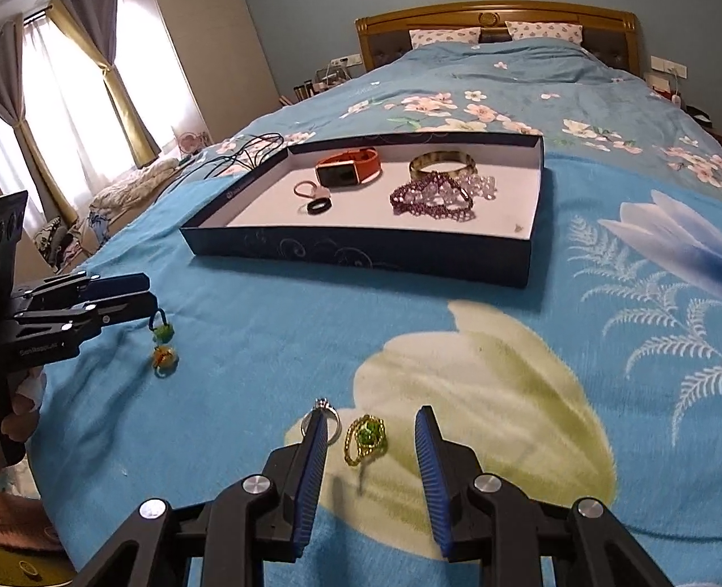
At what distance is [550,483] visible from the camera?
9.9cm

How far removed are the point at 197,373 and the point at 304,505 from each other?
146 millimetres

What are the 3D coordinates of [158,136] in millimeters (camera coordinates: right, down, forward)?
(-1555, -1270, 2181)

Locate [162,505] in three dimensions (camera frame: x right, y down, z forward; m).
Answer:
(-0.047, 0.048, 0.061)

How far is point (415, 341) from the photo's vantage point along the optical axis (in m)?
0.169

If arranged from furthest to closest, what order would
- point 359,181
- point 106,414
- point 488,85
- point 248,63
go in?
1. point 248,63
2. point 488,85
3. point 359,181
4. point 106,414

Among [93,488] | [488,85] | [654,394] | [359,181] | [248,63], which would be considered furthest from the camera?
[248,63]

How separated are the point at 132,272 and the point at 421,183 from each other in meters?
0.327

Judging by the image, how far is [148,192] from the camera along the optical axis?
1.896 metres

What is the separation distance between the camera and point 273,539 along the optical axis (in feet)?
0.194

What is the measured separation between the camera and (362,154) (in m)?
0.354

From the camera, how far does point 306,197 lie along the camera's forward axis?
333 mm

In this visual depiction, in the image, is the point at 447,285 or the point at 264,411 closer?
the point at 264,411

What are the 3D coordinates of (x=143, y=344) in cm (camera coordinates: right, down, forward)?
(-16.9, 3.4, 23.0)

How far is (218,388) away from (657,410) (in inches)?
8.71

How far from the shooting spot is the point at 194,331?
0.224m

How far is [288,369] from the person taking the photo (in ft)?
0.580

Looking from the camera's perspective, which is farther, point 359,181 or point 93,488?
point 359,181

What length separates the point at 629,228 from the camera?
19.1 cm

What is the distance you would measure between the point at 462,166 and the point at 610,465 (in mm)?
282

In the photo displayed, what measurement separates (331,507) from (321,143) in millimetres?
380

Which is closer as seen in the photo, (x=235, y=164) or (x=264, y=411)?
(x=264, y=411)

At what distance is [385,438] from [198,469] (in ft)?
0.311
